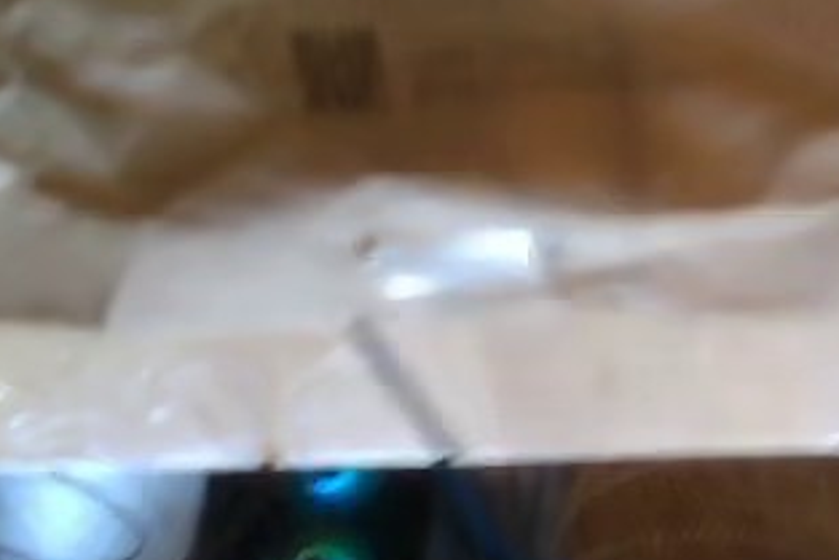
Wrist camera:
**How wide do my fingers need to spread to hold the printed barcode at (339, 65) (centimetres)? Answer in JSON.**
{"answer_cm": 2.3}

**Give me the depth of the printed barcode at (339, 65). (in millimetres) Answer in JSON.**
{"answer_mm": 432}

